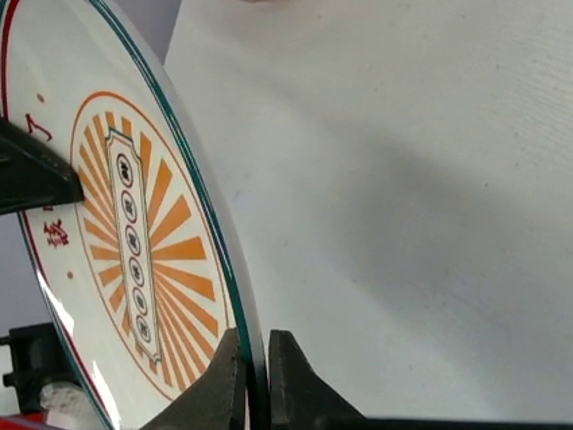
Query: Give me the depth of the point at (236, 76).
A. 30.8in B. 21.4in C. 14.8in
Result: B
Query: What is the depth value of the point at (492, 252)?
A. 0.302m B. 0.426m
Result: A
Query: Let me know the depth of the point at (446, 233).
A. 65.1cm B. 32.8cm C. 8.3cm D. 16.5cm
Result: B
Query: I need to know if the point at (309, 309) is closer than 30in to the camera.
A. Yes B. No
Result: A
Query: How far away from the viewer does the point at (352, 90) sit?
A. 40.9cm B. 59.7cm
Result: A
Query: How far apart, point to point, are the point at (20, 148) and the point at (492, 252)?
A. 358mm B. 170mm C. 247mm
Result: C
